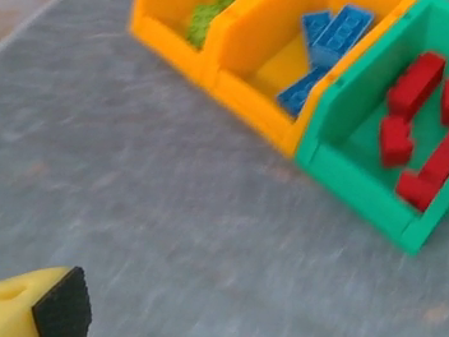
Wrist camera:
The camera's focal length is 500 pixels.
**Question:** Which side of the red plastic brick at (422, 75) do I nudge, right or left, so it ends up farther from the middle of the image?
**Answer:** Left.

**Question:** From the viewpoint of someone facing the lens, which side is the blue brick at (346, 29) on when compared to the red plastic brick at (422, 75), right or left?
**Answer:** Right.

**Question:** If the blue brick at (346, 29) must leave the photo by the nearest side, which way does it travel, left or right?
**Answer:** Right.

